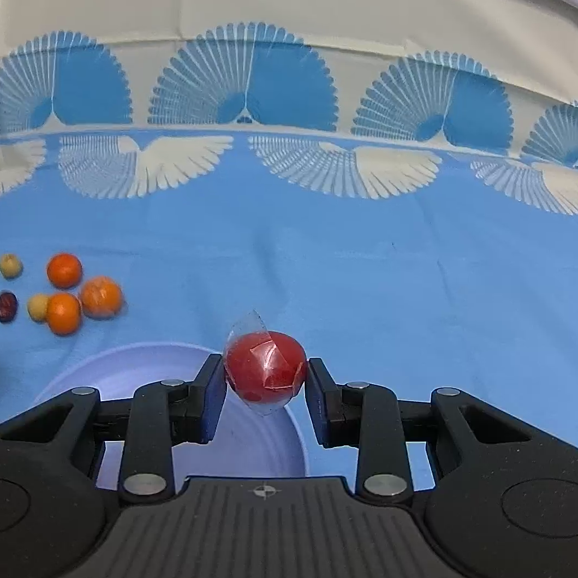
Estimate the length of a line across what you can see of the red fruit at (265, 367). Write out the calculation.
True size ≈ 2.6 cm
Edges: (265, 332), (265, 403)
Size in the image = 403 − 332 = 71 px
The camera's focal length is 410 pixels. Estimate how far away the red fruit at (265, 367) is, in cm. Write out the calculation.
Distance from the camera = focal length × true size ÷ size in the image = 410 × 2.6 ÷ 71 = 15.0 cm
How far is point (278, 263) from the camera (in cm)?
39.4
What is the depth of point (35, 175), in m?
0.552
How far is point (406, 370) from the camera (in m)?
0.299
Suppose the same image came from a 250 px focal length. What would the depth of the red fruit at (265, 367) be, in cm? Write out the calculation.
Distance from the camera = focal length × true size ÷ size in the image = 250 × 2.6 ÷ 71 = 9.2 cm
